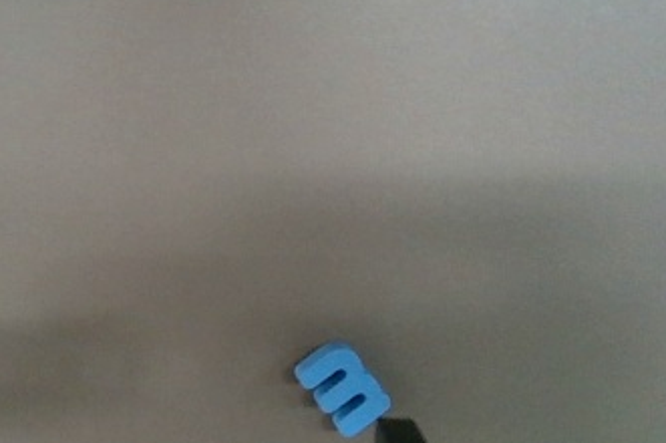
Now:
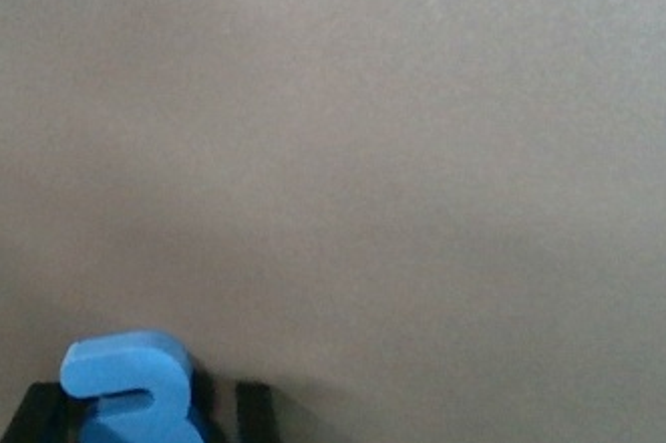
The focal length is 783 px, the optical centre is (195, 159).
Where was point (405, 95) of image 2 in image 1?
[400, 194]
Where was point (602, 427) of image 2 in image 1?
[541, 296]
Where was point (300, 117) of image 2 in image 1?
[360, 222]
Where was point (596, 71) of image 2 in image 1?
[473, 151]
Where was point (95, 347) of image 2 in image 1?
[311, 361]
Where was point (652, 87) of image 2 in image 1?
[498, 148]
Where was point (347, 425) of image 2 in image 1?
[433, 346]
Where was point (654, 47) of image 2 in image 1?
[491, 132]
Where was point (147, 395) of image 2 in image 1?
[343, 372]
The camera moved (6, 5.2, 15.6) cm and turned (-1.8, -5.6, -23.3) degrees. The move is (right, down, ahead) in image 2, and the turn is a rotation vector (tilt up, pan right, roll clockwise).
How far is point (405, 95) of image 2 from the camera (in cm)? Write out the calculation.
Match in image 1: (400, 194)
Lens distortion: small
Corrected for the turn = (400, 194) rotated by (1.8, 5.6, 23.3) degrees = (455, 267)
Shift in y = 267 - 95 = 172 px
Pixels from centre = 267 - 159 = 108 px
Depth = (focal length · move down - pixels from centre · move ahead) / shift = (783 · 5.2 - 108 · 15.6) / 172 = (4071.6 - 1684.8) / 172 = 2386.8 / 172 = 13.9 cm
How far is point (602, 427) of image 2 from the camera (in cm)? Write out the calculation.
Match in image 1: (541, 296)
Lens distortion: small
Corrected for the turn = (541, 296) rotated by (1.8, 5.6, 23.3) degrees = (549, 423)
Shift in x = 549 - 602 = -53 px
Pixels from centre = 549 - 195 = 354 px
Depth = (focal length · move right - pixels from centre · move ahead) / shift = (783 · 6 - 354 · 15.6) / (-53) = (4698 - 5522.4) / (-53) = -824.4 / (-53) = 15.6 cm
